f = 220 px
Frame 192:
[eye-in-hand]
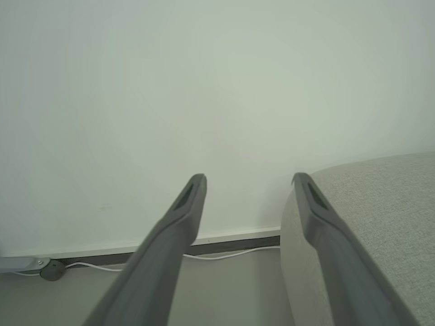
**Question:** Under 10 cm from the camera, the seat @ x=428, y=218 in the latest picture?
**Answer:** no

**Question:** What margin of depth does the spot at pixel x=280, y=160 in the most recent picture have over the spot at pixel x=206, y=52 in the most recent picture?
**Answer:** about 9.2 cm

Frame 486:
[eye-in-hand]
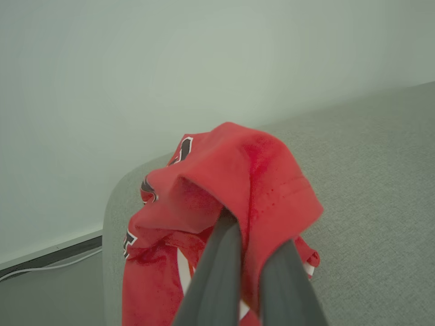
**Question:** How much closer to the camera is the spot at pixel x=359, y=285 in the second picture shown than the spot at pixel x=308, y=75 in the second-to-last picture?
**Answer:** 22.7 cm

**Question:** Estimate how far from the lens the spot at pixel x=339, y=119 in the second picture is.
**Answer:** about 36.4 cm

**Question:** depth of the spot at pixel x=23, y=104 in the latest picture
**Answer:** about 37.3 cm

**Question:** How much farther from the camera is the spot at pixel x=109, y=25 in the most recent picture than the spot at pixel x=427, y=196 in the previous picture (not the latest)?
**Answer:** 9.8 cm

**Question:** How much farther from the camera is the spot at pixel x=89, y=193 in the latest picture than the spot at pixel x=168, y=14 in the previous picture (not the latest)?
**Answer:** 15.4 cm

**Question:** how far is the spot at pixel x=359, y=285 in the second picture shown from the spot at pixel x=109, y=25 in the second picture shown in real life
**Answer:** about 44.0 cm

